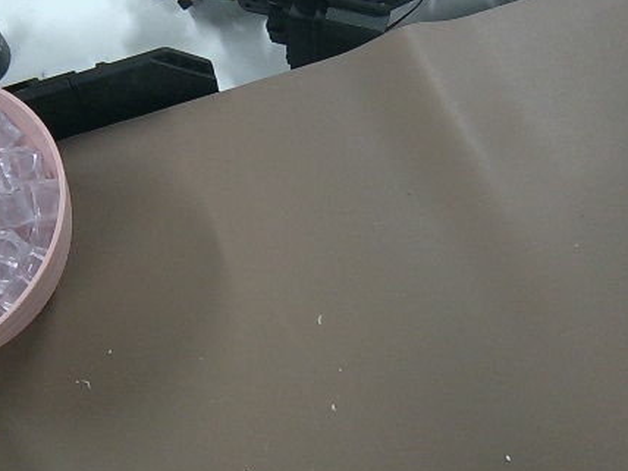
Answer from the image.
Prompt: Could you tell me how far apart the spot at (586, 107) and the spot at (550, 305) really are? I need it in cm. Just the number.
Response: 16.7

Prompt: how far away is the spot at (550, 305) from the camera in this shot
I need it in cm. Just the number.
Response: 48.3

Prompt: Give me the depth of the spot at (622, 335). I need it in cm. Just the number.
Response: 47.6

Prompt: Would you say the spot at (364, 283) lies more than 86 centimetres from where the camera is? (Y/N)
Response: N

